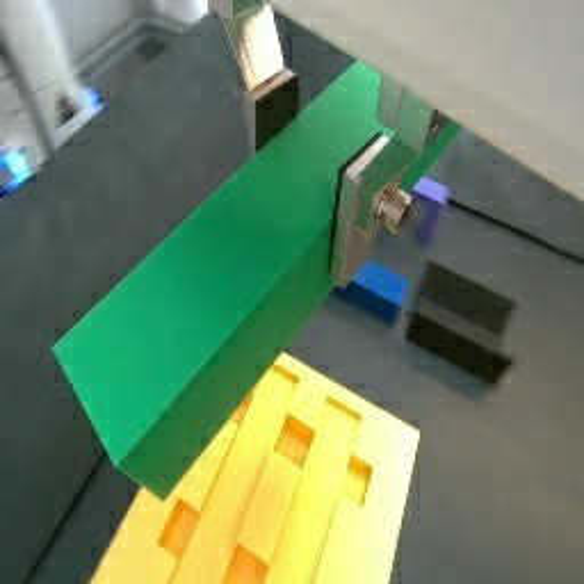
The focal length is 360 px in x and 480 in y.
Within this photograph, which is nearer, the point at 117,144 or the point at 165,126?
the point at 117,144

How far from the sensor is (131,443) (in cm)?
9.6

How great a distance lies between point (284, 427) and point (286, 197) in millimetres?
276

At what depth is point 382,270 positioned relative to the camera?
483mm

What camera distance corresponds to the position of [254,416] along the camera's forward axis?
1.245 ft

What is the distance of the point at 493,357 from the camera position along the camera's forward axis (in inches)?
16.58

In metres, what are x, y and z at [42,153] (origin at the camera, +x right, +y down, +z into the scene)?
(-0.342, -0.149, 0.498)

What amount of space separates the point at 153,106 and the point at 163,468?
441 mm

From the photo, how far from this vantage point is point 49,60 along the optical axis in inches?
18.14

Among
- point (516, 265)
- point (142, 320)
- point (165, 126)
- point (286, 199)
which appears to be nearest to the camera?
point (142, 320)

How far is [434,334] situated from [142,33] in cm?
90.1

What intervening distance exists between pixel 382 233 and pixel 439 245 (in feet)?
0.291

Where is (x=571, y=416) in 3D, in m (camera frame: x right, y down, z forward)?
(0.350, 0.112, 0.432)

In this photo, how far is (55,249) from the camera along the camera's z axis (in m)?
0.377

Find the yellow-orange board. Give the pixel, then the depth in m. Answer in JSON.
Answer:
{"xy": [297, 459], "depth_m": 0.373}

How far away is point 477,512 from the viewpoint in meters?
0.381

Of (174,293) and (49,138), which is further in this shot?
(49,138)

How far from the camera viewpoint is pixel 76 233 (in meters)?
0.393
